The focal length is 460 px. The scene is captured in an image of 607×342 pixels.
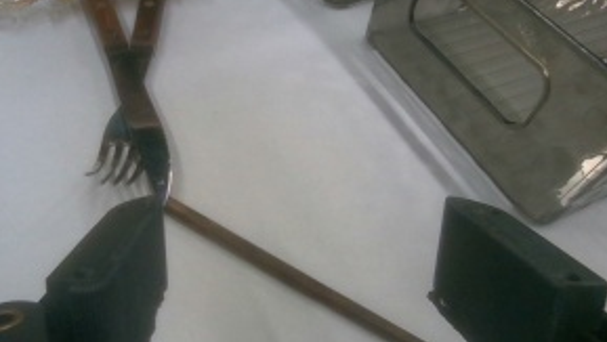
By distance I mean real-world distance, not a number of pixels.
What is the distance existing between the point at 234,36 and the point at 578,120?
0.596 ft

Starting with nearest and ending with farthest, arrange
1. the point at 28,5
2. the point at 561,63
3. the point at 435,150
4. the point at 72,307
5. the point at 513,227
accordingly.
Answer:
1. the point at 72,307
2. the point at 513,227
3. the point at 561,63
4. the point at 435,150
5. the point at 28,5

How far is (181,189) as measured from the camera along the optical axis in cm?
20.3

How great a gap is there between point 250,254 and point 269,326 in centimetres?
3.0

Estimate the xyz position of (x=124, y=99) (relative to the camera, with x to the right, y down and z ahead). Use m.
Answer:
(-0.091, -0.036, 0.226)

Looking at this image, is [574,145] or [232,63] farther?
[232,63]

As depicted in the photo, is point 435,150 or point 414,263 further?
point 435,150

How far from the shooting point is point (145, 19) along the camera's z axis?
26.6cm

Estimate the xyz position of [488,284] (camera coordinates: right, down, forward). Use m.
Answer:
(0.033, 0.021, 0.086)

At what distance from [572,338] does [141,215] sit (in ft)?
0.25

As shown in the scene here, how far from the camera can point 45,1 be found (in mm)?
272

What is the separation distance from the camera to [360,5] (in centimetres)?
30.9

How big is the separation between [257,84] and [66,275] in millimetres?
197

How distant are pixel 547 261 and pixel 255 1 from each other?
0.26 m

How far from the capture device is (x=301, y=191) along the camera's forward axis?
212 mm

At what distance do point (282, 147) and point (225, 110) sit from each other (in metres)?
0.04

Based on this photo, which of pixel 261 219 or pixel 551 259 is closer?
pixel 551 259

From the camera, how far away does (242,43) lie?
0.27 meters

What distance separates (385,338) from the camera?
0.17m

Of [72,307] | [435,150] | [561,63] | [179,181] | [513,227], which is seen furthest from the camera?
[435,150]

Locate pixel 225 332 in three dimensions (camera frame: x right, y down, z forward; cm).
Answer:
(-2.9, 6.1, 16.7)

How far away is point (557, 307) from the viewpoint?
0.231ft

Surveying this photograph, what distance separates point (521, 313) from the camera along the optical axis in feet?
0.25
